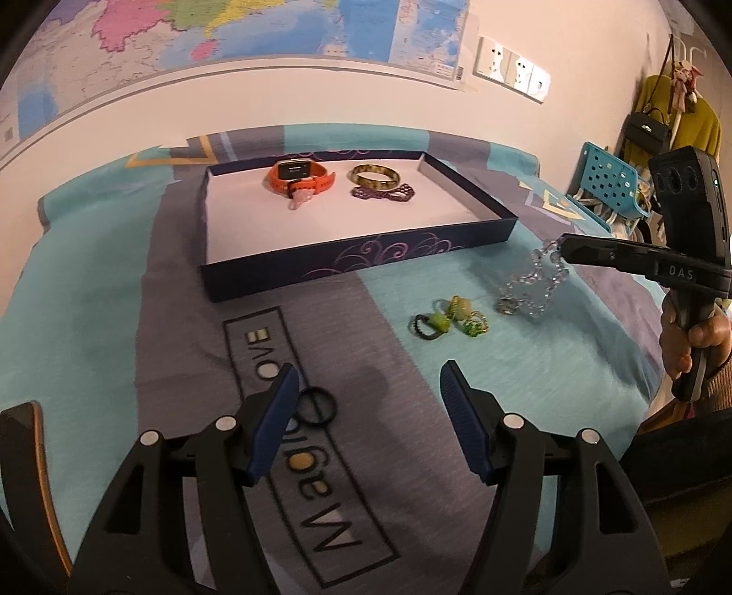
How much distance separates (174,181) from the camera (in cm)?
30.5

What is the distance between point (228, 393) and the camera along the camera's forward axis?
0.427 feet

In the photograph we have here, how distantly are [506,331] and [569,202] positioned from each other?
1.548ft

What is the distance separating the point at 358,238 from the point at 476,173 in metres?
0.348

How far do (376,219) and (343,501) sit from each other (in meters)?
0.234

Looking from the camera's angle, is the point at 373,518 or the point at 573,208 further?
the point at 573,208

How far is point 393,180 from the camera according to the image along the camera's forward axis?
1.035ft

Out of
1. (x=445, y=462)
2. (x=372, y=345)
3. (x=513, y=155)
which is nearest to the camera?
(x=445, y=462)

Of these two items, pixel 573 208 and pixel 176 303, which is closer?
pixel 176 303

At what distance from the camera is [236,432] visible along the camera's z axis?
2.73 inches

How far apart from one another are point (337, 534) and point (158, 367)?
13.3cm

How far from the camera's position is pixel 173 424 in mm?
109

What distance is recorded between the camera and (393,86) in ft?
1.194

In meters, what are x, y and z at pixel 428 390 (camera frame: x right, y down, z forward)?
(0.035, 0.054, 0.152)

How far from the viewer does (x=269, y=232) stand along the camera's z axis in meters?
0.227

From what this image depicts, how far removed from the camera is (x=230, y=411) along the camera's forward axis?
0.124m

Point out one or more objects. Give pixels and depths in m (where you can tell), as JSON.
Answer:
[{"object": "orange watch", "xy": [300, 176]}, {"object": "black ring", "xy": [318, 405]}, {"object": "dark blue tray", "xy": [366, 261], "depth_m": 0.209}, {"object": "purple bead bracelet", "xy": [384, 193]}, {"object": "clear bead bracelet", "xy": [533, 284]}, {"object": "blue perforated basket", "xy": [609, 179]}]

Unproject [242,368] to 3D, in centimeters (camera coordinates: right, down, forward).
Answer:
(-7.0, 4.1, 14.2)
